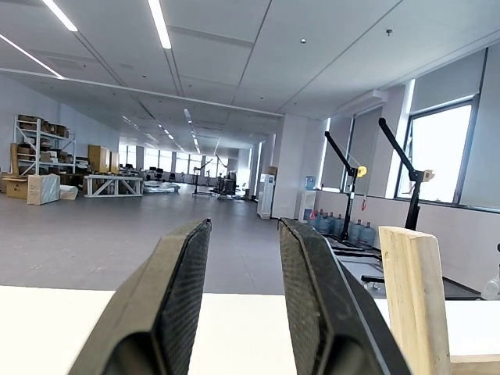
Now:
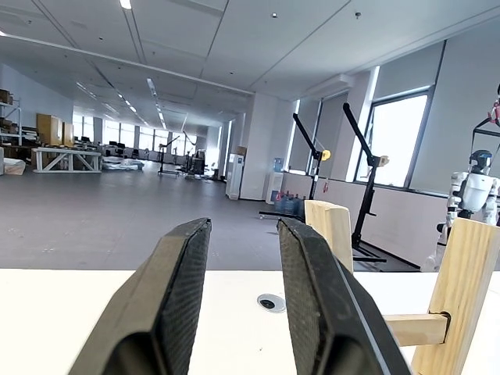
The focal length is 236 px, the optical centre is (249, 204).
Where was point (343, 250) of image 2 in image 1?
[435, 284]
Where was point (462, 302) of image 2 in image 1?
out of view
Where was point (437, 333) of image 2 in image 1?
out of view
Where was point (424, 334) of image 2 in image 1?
out of view
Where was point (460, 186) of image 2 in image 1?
out of view
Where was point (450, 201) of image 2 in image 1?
out of view
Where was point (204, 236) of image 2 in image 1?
on the gripper
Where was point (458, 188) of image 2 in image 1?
out of view
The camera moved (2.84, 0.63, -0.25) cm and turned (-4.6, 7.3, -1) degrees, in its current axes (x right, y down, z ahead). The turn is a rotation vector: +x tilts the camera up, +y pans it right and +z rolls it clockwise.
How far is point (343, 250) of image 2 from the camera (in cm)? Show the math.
In image 1: (435, 284)
Lens distortion: small
With the camera's turn undone = (435, 284) rotated by (4.6, -7.3, 1) degrees = (386, 260)
Shift in x = 386 − 343 = 43 px
Pixels from centre = 386 − 249 = 137 px
Depth = (focal length × move right − pixels from centre × move ahead) ÷ shift = (236 × 2.84 − 137 × (-0.25)) ÷ 43 = (670.24 − (-34.25)) ÷ 43 = 704.49 ÷ 43 = 16.4 cm
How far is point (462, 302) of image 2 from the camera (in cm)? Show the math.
In image 1: out of view, so can't triangulate
Depth ≈ 21.8 cm
